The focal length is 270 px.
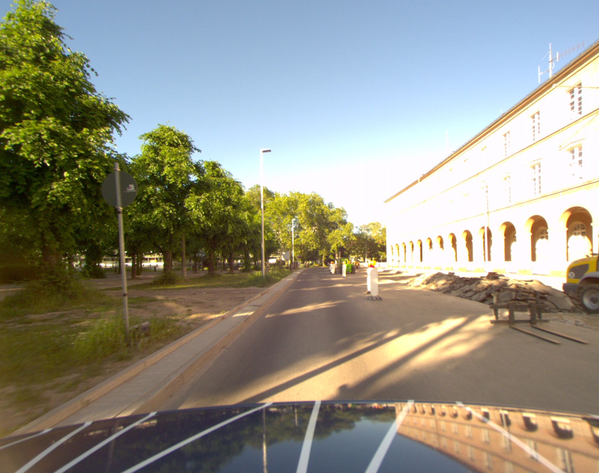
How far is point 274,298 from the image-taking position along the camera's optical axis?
11.5 metres

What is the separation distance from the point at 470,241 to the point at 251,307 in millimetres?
33371

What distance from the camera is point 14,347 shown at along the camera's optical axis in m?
5.18

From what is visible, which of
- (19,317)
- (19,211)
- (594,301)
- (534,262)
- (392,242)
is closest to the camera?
(594,301)

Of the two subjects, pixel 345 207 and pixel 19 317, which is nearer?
pixel 19 317

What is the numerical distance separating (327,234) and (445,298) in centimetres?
5865

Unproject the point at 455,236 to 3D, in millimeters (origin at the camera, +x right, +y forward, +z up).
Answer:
(19572, 33251, 7)

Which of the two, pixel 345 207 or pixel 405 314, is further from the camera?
pixel 345 207

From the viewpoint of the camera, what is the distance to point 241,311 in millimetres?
8513

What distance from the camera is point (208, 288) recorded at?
1518 cm

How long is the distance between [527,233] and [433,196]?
660 inches

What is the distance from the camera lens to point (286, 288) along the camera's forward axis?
51.7 ft

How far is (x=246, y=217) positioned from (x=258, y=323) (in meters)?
23.6

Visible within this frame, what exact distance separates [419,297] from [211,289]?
1060 cm

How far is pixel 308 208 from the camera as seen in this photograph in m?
68.2

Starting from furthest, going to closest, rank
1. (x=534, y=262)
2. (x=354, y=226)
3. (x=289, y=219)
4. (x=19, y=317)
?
(x=354, y=226)
(x=289, y=219)
(x=534, y=262)
(x=19, y=317)

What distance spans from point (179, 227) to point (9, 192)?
7930mm

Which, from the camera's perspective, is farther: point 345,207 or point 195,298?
point 345,207

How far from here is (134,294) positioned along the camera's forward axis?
14265 millimetres

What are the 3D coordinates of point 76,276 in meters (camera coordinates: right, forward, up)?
(-8.26, 10.73, -1.54)

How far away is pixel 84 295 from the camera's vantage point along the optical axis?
34.2 ft

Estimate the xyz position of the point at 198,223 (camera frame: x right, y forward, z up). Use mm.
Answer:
(-5977, 17061, 689)

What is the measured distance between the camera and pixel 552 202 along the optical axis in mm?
18308
